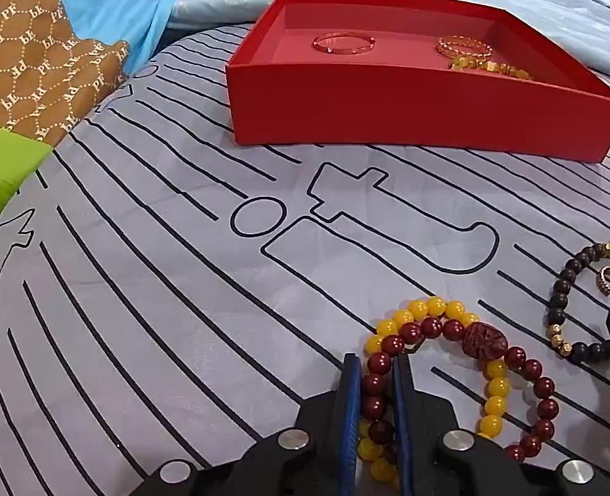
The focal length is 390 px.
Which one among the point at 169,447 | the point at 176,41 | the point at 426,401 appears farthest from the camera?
the point at 176,41

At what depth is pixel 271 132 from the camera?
0.682ft

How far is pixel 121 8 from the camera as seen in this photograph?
0.357 m

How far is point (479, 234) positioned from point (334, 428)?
121 mm

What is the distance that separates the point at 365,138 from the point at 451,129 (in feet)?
0.159

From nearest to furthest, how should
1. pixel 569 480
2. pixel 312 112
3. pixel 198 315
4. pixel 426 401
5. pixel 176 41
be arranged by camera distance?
pixel 569 480 < pixel 426 401 < pixel 198 315 < pixel 312 112 < pixel 176 41

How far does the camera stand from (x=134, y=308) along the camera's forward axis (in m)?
0.146

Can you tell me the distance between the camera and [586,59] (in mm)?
332

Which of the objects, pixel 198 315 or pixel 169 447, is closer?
pixel 169 447

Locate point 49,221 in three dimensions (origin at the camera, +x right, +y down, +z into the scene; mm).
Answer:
(-145, -16, 183)

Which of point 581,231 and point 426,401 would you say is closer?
point 426,401

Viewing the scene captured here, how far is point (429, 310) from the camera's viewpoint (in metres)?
0.136

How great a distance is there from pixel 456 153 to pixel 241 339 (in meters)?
0.155

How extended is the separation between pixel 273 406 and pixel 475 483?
2.98 inches

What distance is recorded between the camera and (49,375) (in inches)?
4.94

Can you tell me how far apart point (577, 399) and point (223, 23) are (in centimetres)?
46.8

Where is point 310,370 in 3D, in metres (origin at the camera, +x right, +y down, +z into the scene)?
(0.001, 0.041, 0.127)

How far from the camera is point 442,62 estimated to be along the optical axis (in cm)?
30.8

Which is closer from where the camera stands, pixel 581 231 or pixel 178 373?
pixel 178 373

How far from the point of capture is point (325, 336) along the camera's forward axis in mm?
135

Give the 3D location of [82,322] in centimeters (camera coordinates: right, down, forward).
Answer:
(-9.4, 2.9, 14.1)

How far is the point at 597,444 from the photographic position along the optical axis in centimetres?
9.5

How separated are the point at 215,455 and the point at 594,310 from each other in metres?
0.162
